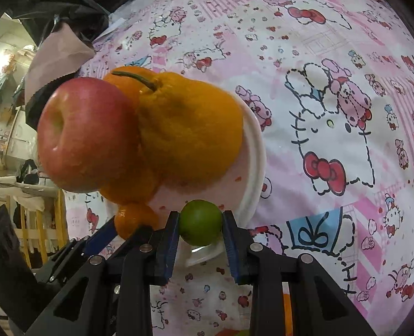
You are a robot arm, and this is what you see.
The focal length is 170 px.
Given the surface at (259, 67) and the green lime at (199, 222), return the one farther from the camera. the surface at (259, 67)
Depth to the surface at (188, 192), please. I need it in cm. 17.3 cm
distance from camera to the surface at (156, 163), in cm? 12.1 cm
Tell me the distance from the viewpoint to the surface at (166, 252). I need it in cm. 7.3 cm
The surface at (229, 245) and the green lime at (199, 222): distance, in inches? 1.1 in
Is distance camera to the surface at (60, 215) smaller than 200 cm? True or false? true
